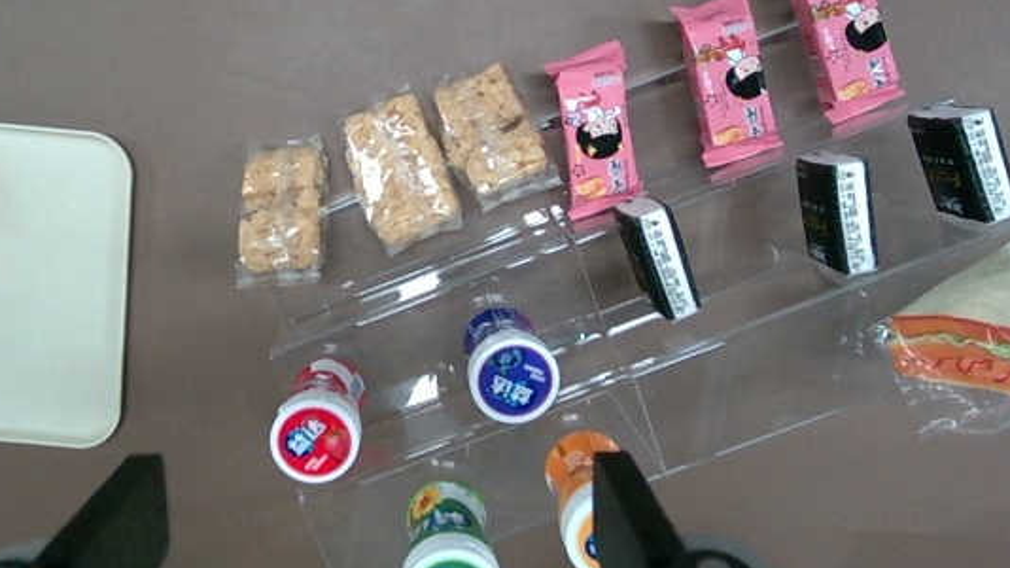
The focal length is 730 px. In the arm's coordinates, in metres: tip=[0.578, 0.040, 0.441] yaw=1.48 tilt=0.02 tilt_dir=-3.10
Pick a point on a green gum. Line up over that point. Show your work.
Green gum: at (451, 563)
Going straight down, the gripper lands at: (423, 225)
Gap right in the picture ≈ 0.015 m
Gap up in the picture ≈ -0.161 m
Picture right, in the arm's axes = (cos(yaw), sin(yaw)) = (cos(1.48), sin(1.48)) = (0.091, 0.996)
Picture up, in the arm's axes = (-sin(yaw), cos(yaw)) = (-0.996, 0.091)
Move = gap right × picture right + gap up × picture up = 0.015 × (0.091, 0.996) + (-0.161) × (-0.996, 0.091) = (0.162, 0.000) m
Goal = tip + move = (0.578, 0.040) + (0.162, 0.000) = (0.740, 0.040) m
Distance to move = √(0.162² + 0.000²) = 0.162 m
Lined up before moving (within 0.02 m)? 0.162 ≥ 0.02, so no
